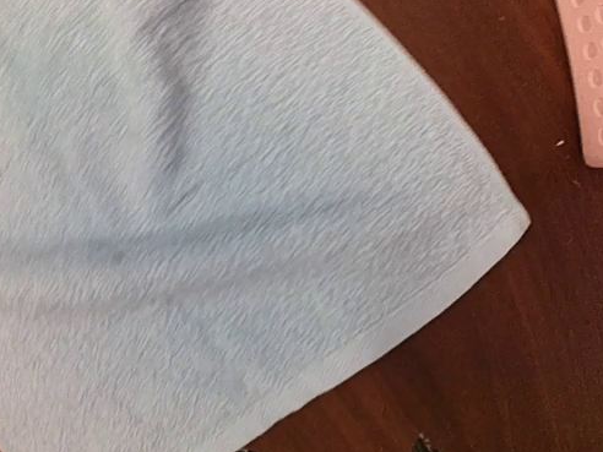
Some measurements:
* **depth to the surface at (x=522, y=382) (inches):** 8
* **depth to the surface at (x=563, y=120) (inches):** 7
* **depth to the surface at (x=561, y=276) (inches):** 7
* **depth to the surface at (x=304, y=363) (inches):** 7
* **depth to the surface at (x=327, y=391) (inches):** 7
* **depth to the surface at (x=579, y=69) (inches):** 7
